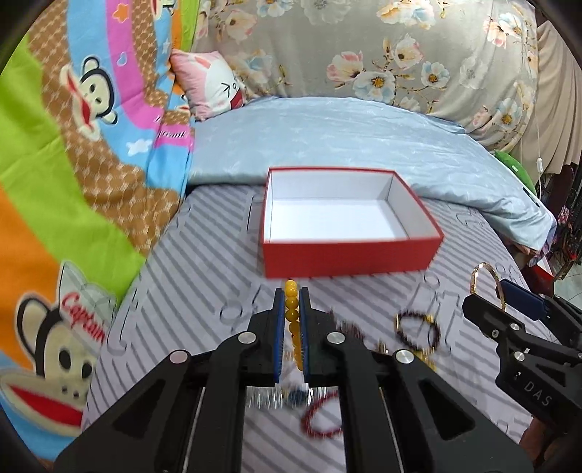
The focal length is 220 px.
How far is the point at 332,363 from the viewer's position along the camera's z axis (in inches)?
2.68

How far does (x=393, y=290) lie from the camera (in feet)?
0.850

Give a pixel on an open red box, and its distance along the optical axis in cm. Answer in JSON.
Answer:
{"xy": [349, 254], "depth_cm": 24.5}

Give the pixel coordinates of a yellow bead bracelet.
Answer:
[291, 309]

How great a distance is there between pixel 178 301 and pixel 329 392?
20.1cm

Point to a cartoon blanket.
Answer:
[72,181]

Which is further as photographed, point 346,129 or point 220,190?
point 346,129

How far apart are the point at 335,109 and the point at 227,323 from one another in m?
0.953

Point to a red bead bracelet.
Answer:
[322, 418]

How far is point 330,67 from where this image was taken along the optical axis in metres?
0.851

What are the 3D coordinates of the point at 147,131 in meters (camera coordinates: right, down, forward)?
(-0.348, -0.255, 0.418)

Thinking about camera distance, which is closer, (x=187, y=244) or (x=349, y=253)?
(x=349, y=253)

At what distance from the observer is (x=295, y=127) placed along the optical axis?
636 millimetres

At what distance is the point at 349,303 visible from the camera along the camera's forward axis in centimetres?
24.9

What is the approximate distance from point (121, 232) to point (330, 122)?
702 mm

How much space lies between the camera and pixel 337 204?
39.3 cm

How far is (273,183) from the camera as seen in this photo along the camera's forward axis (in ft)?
1.256

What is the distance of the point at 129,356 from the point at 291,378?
0.614ft

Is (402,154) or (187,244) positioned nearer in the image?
(187,244)

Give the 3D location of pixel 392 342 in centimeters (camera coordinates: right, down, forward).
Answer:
(11.2, 11.7, 20.9)

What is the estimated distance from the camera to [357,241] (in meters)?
0.232
